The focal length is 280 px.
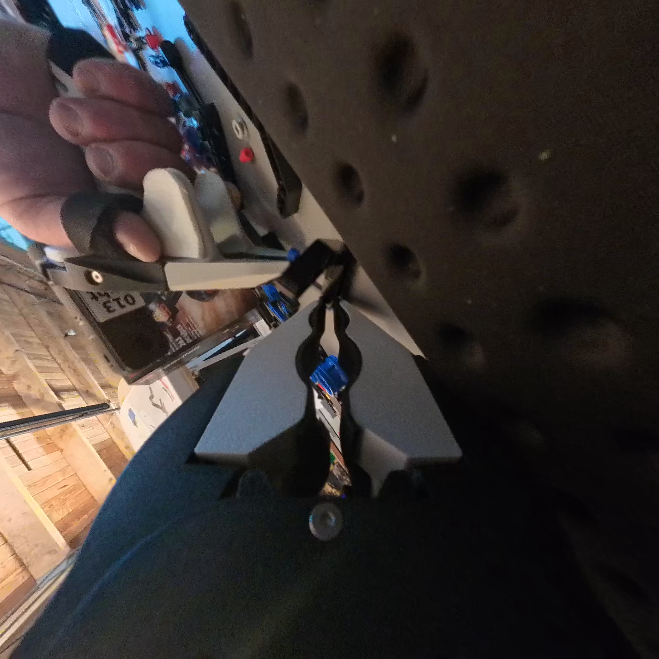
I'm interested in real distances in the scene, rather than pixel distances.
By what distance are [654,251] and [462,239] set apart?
22 mm

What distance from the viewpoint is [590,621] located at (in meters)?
0.04

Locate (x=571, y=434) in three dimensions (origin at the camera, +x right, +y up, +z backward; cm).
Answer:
(4.5, -1.9, -5.2)

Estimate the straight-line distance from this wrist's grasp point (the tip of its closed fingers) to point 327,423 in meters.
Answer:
0.31

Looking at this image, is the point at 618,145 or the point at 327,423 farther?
the point at 327,423

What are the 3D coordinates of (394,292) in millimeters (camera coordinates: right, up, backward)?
(17, 10, -73)

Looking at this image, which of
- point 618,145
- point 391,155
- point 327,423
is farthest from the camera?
point 327,423

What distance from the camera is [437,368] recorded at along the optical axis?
0.08 meters

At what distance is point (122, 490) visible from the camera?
0.188ft

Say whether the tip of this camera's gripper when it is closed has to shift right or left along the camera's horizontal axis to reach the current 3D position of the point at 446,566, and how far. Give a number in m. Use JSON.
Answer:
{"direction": "right", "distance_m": 0.018}

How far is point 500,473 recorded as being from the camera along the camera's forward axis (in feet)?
0.20

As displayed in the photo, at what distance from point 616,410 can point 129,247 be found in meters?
0.17

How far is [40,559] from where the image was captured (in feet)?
8.47

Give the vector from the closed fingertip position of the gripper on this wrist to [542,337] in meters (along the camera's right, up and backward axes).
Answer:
(0.035, -0.017, 0.107)

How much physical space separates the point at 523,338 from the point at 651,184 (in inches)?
1.06

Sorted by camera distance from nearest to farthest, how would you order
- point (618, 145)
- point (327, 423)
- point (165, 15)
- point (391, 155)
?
point (618, 145), point (391, 155), point (165, 15), point (327, 423)

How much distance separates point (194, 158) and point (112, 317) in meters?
0.13

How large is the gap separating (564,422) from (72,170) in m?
0.23

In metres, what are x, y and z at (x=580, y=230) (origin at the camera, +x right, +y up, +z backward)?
(0.030, 0.012, -0.033)

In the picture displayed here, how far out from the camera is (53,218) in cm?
13.4

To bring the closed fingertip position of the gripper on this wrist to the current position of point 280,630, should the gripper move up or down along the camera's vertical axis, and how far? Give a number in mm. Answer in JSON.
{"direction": "down", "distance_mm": 57}

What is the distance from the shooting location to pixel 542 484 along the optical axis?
67mm

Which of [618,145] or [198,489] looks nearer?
[618,145]

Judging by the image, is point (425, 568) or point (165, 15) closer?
point (425, 568)

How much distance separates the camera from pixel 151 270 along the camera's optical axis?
14.3 centimetres

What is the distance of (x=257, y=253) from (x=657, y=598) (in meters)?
0.18

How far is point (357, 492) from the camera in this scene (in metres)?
0.24
